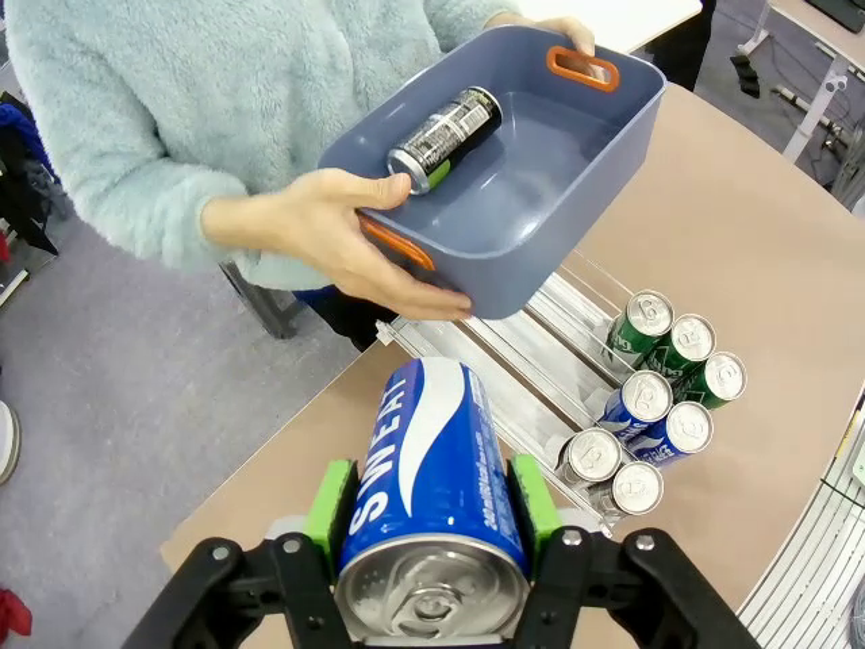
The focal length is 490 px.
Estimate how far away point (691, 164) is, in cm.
71.6
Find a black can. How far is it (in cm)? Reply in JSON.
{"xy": [446, 131], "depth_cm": 44.0}
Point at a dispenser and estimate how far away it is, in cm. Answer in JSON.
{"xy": [534, 363], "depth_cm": 60.5}
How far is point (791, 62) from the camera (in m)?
2.128
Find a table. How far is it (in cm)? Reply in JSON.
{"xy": [772, 230], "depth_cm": 65.4}
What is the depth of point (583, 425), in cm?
56.7
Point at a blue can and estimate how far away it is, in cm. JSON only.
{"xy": [429, 453], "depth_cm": 13.1}
